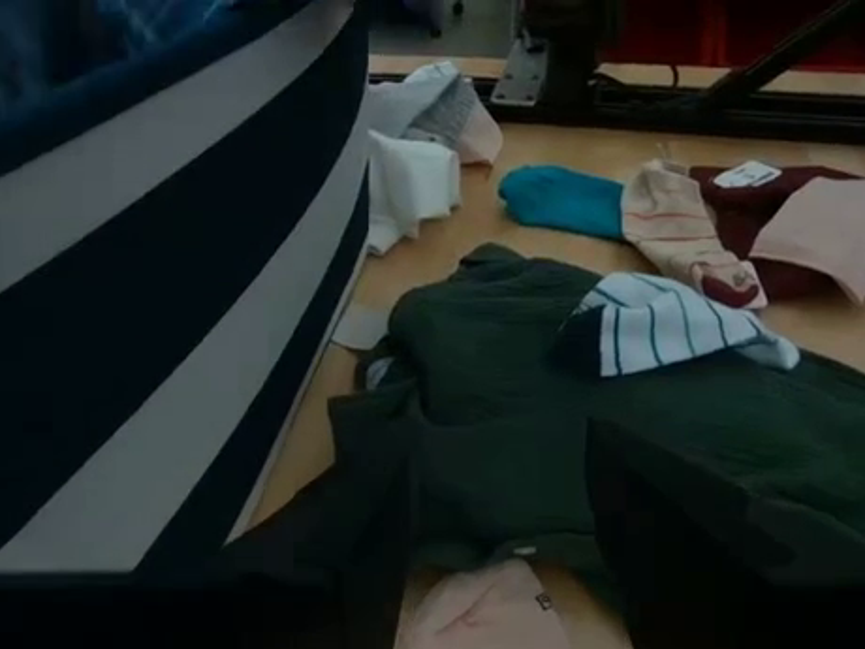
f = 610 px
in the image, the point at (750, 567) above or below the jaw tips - below
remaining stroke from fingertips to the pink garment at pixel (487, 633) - 12 centimetres
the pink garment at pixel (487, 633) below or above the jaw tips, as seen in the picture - below
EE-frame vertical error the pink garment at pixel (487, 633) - down 16 centimetres
